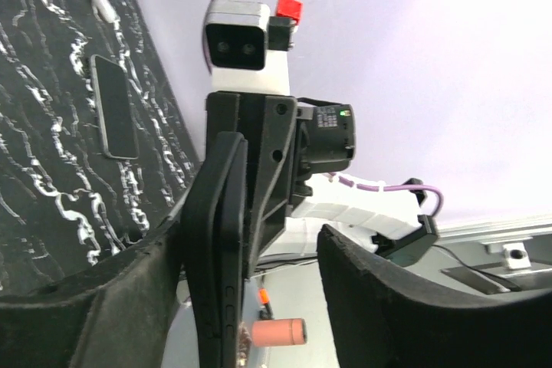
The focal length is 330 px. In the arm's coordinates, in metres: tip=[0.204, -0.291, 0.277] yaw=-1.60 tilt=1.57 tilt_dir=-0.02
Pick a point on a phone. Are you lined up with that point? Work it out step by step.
Phone: pixel (118, 139)
Going straight down, the gripper lands: left of the picture
Gap right in the picture: about 0.126 m
Gap up in the picture: about 0.281 m
Picture right, in the arm's axes = (cos(yaw), sin(yaw)) = (cos(-1.60), sin(-1.60)) = (-0.029, -1.000)
Picture up, in the arm's axes = (-sin(yaw), cos(yaw)) = (1.000, -0.029)
Move = gap right * picture right + gap up * picture up = 0.126 * (-0.029, -1.000) + 0.281 * (1.000, -0.029) = (0.277, -0.134) m
Target = tip + move = (0.204, -0.291) + (0.277, -0.134) = (0.481, -0.425) m
Length of the move = sqrt(0.277^2 + (-0.134)^2) = 0.308 m
Lined up (within 0.02 m)? 0.308 >= 0.02, so no
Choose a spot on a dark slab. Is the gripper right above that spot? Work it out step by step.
Dark slab: pixel (44, 206)
Going straight down, the gripper lands: left of the picture
Gap right in the picture: about 0.074 m
Gap up in the picture: about 0.125 m
Picture right, in the arm's axes = (cos(yaw), sin(yaw)) = (cos(-1.60), sin(-1.60)) = (-0.029, -1.000)
Picture up, in the arm's axes = (-sin(yaw), cos(yaw)) = (1.000, -0.029)
Move = gap right * picture right + gap up * picture up = 0.074 * (-0.029, -1.000) + 0.125 * (1.000, -0.029) = (0.123, -0.078) m
Target = tip + move = (0.204, -0.291) + (0.123, -0.078) = (0.327, -0.369) m
Length of the move = sqrt(0.123^2 + (-0.078)^2) = 0.146 m
Lined up (within 0.02 m)? 0.146 >= 0.02, so no
